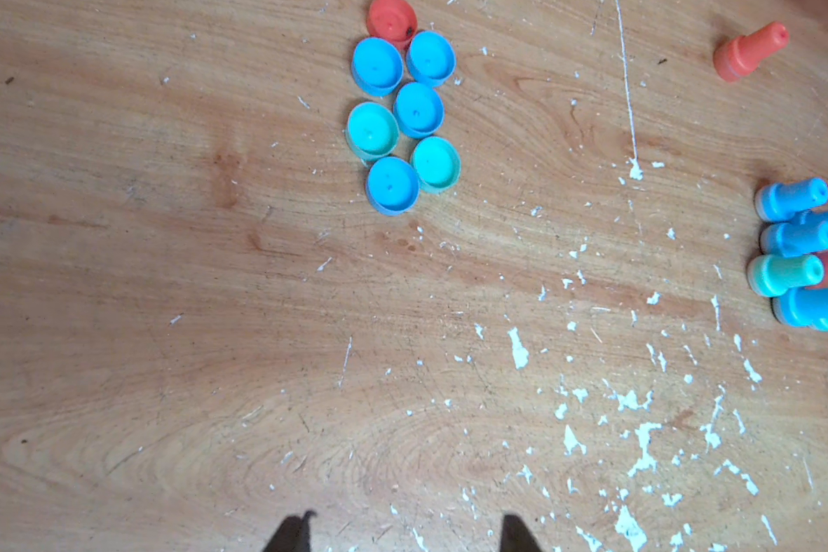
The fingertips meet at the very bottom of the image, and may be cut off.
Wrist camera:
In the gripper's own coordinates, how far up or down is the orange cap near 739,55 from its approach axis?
2.6 in up.
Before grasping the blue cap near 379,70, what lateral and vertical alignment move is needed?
0.4 in to the left; 2.6 in up.
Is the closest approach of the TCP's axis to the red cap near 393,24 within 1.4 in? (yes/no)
No.
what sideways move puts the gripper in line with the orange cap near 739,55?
9.4 in to the right.
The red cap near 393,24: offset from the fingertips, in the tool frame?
0.1 in to the left; 3.3 in up; 8.7 in forward.
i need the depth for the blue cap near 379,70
9.6 in.
